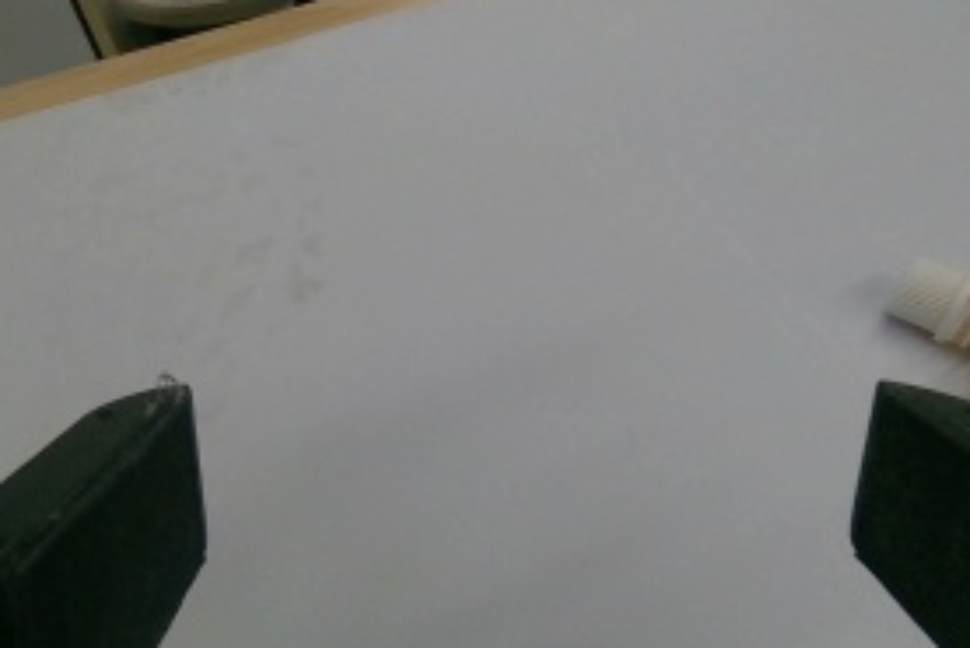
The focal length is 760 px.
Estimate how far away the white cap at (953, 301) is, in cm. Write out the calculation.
Physical size ≈ 2.0 cm
Edge pixels: (935, 339), (969, 270)
Apparent size = √((969 - 935)² + (339 - 270)²) = 77 px
Depth = focal length × physical size / apparent size = 760 × 2.0 / 77 = 19.7 cm
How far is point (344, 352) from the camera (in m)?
0.23
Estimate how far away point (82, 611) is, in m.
0.07
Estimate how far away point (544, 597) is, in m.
0.17
